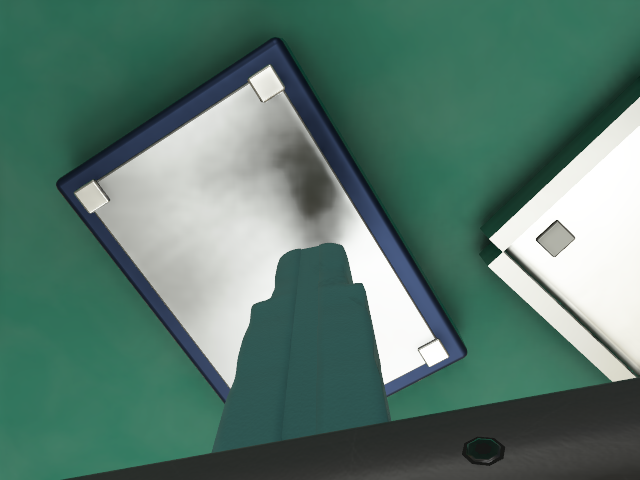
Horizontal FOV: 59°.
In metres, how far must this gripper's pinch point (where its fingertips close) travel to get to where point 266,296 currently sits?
0.044

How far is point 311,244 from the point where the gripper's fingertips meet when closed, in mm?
32

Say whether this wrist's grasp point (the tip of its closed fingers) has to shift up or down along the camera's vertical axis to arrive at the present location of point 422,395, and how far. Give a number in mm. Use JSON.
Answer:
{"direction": "down", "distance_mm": 59}

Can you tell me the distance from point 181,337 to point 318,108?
107 mm

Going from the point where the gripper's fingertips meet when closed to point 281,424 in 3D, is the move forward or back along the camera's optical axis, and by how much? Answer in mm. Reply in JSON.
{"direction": "back", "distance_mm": 90}

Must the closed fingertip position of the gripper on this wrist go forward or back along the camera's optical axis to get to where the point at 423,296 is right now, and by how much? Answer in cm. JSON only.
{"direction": "forward", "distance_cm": 3.9}

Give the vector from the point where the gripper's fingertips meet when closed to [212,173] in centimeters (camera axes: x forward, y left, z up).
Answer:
(2.2, 3.9, 3.7)

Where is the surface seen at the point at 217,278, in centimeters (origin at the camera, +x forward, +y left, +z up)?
(22.0, 4.0, -1.5)

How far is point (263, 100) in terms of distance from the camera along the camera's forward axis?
0.645ft

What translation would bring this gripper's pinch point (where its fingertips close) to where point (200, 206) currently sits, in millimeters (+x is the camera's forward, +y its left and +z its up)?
(26, 44, 26)

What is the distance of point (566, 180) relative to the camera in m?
0.213

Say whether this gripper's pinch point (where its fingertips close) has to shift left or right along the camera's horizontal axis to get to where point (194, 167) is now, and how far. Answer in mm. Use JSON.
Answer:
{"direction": "left", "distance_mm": 45}

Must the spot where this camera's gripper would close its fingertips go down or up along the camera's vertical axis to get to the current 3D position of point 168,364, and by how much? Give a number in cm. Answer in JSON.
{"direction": "down", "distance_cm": 4.3}

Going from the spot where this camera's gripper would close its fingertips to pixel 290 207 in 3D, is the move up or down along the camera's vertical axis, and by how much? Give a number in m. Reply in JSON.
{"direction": "up", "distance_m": 0.025}

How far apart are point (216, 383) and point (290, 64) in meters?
0.132

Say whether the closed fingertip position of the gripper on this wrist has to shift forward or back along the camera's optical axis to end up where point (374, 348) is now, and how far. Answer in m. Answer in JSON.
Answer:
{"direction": "back", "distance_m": 0.069}

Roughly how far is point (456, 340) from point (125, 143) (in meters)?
0.149

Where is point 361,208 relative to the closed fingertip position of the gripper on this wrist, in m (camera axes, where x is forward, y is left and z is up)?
(0.028, -0.016, 0.025)

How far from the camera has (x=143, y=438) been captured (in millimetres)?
271

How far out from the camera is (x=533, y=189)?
219 millimetres
